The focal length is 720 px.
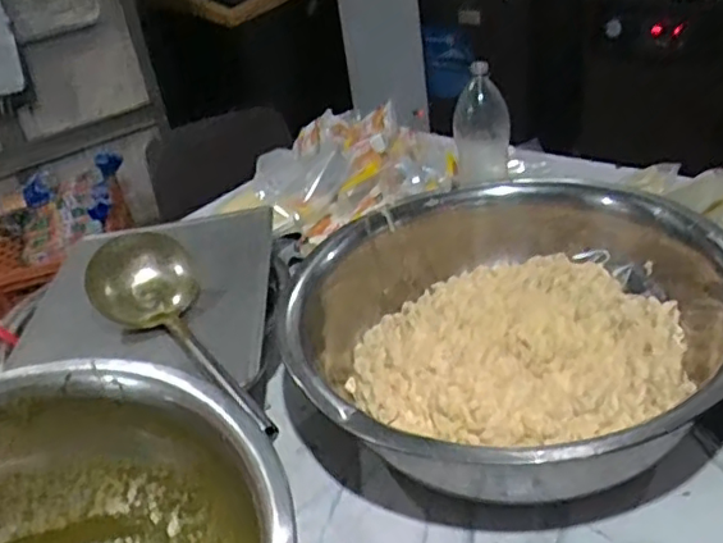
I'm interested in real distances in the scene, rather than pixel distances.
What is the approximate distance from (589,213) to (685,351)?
23.9 cm

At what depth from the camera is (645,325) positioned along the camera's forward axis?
88.0 centimetres

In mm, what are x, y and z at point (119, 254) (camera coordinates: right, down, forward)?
(-325, -23, 975)

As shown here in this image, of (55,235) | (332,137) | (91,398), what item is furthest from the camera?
(55,235)

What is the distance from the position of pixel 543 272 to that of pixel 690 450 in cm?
29.8

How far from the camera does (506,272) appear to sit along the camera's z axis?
1000 millimetres

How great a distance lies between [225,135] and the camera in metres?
1.648

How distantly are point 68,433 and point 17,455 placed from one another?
0.204 ft

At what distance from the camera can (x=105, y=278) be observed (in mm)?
965

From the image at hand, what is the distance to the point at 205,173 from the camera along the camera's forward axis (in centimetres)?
166.8

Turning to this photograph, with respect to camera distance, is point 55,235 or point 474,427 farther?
point 55,235

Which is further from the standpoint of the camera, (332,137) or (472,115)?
(332,137)

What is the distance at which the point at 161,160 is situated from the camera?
5.507 feet

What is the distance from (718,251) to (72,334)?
840 millimetres

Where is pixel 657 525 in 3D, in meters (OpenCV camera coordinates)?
(0.309, 0.265, 0.737)

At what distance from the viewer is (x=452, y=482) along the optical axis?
28.79 inches

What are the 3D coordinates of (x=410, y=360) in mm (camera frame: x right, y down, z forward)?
(60, 109, 878)

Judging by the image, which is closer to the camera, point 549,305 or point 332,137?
point 549,305

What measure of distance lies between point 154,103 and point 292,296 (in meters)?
1.904

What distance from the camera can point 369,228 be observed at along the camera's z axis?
99.8 cm

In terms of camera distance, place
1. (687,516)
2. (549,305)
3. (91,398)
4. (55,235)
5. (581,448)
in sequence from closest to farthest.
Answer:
(581,448)
(687,516)
(91,398)
(549,305)
(55,235)

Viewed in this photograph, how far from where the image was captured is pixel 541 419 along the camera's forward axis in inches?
29.79

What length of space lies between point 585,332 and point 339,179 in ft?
2.231
